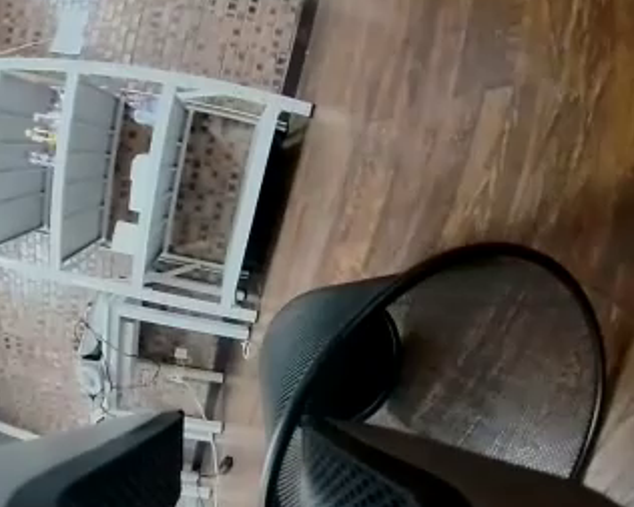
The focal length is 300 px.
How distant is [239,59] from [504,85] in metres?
1.59

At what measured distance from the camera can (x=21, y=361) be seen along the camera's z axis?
62.25 inches

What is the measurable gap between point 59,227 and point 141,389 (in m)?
1.46

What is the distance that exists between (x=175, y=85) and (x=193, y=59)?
0.62 meters

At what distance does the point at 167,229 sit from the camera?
1638 millimetres

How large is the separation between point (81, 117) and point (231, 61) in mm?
857

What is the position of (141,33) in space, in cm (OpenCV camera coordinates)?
(-89.5, -124.8, 128.9)

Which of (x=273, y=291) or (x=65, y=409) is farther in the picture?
(x=65, y=409)

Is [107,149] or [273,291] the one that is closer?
[273,291]

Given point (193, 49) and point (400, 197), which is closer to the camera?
point (400, 197)

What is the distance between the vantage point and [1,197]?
3.145 feet

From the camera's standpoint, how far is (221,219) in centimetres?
170.9

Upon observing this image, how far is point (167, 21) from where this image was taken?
51.61 inches

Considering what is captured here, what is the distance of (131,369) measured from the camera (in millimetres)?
1386

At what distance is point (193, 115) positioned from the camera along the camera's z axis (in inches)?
58.94

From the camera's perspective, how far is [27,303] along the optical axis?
151.1cm

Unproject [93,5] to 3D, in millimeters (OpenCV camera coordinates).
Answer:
(-1162, -1456, 1147)
